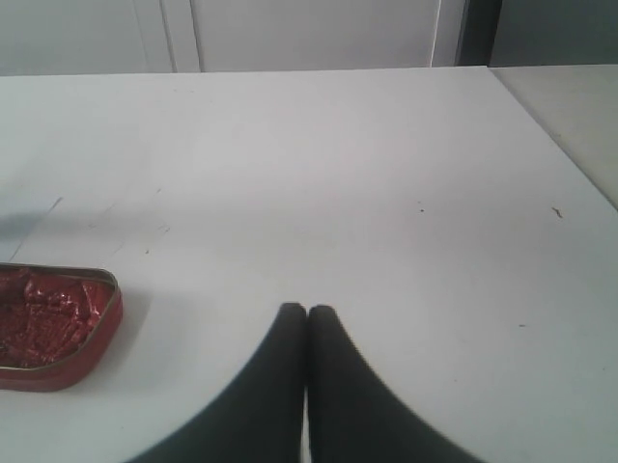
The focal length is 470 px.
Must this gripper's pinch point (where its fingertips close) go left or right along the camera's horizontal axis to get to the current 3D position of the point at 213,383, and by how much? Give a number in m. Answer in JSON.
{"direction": "left", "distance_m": 0.057}

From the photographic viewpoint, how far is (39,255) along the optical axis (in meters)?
0.406

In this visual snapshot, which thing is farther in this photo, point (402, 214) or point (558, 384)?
point (402, 214)

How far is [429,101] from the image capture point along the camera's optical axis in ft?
2.010

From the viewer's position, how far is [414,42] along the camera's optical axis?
904 mm

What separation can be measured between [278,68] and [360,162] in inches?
20.81

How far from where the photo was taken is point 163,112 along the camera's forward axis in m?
0.616

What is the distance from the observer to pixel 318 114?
0.596m

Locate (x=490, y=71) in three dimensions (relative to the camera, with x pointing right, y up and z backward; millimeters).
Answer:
(263, 204, -693)

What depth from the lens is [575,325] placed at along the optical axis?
320 mm

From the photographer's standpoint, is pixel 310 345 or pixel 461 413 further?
pixel 461 413

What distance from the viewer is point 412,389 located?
0.286m

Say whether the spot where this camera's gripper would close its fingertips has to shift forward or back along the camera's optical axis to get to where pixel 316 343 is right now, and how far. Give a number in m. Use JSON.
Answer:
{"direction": "back", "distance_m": 0.023}

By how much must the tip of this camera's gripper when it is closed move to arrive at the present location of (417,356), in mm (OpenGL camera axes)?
(70, -59, -184)

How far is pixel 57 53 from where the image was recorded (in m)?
0.970

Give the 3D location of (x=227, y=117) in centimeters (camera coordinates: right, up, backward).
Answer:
(-10.1, 12.0, -59.6)

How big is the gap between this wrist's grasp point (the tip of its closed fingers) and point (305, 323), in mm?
19

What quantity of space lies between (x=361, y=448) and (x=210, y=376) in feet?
0.845

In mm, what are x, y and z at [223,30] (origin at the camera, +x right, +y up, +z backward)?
(-162, 352, -921)

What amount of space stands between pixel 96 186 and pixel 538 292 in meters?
0.414

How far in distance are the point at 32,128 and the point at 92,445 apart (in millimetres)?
457

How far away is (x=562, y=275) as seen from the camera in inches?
14.08

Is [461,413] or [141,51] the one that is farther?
[141,51]

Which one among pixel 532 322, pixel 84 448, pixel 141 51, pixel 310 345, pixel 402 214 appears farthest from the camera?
pixel 141 51

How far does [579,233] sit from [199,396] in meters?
0.321

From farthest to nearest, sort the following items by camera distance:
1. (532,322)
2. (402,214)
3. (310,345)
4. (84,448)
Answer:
(402,214) > (532,322) > (84,448) > (310,345)

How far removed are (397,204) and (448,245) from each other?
0.221 ft
